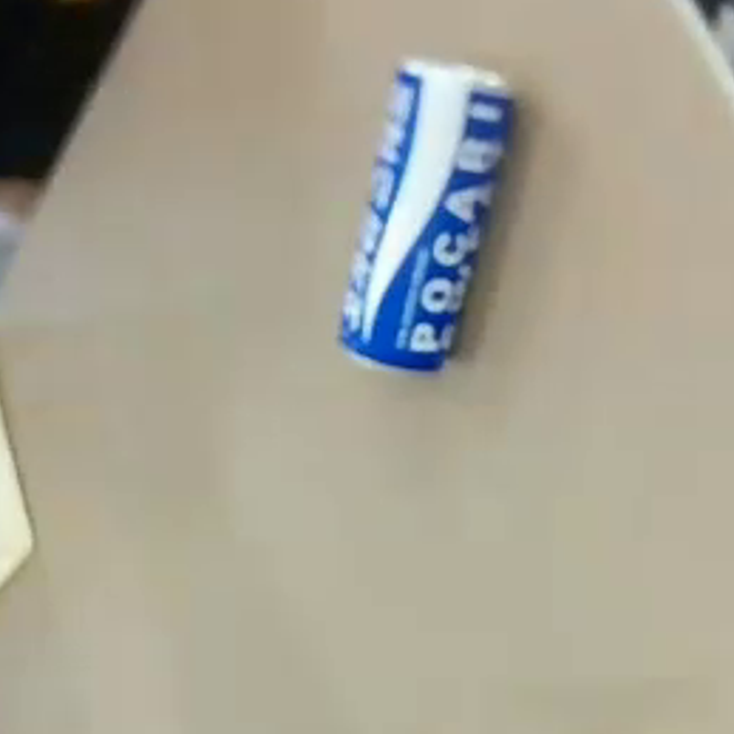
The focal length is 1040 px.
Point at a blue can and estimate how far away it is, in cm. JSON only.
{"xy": [423, 213], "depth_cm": 43.6}
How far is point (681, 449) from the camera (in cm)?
39.2
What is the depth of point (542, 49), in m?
0.422
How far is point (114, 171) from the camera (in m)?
0.769
